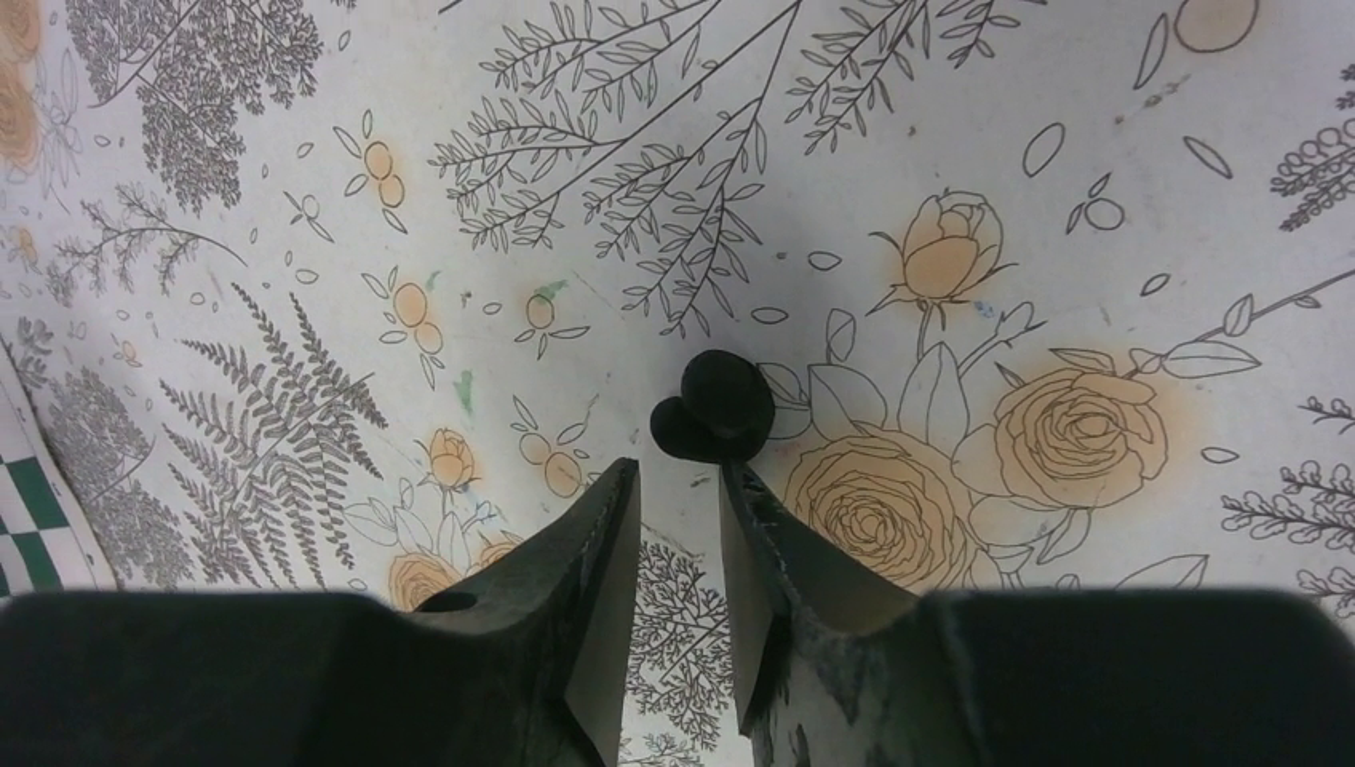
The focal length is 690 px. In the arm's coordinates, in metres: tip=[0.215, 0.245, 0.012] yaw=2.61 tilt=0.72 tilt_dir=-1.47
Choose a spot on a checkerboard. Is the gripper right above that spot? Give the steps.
Checkerboard: at (48, 550)
Where the gripper would land: (687, 469)
Gap right in the picture ~ -0.368 m
Gap up in the picture ~ -0.120 m
Picture right, in the arm's axes = (cos(yaw), sin(yaw)) = (cos(2.61), sin(2.61)) = (-0.862, 0.507)
Picture up, in the arm's axes = (-sin(yaw), cos(yaw)) = (-0.507, -0.862)
Move = gap right * picture right + gap up * picture up = -0.368 * (-0.862, 0.507) + (-0.120) * (-0.507, -0.862) = (0.378, -0.083) m
New position = tip + move = (0.215, 0.245) + (0.378, -0.083) = (0.593, 0.162) m
Length of the move = sqrt(0.378**2 + (-0.083)**2) = 0.387 m
Lined up (within 0.02 m)? 0.387 >= 0.02, so no
